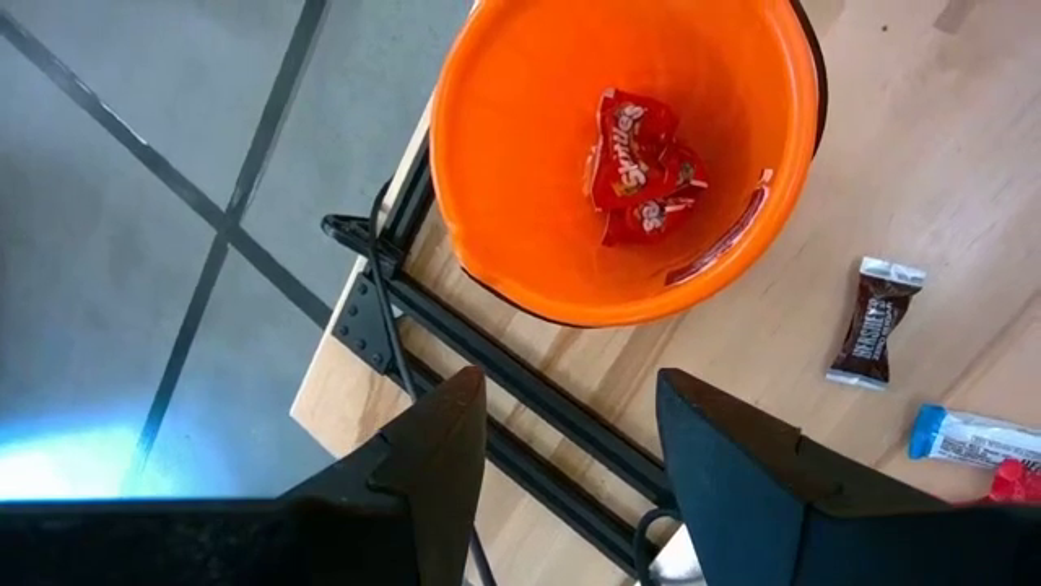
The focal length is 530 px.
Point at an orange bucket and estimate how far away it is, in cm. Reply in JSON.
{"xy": [506, 179], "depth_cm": 29.0}
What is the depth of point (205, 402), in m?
1.83
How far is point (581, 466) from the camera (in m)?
0.38
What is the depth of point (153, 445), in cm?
199.0
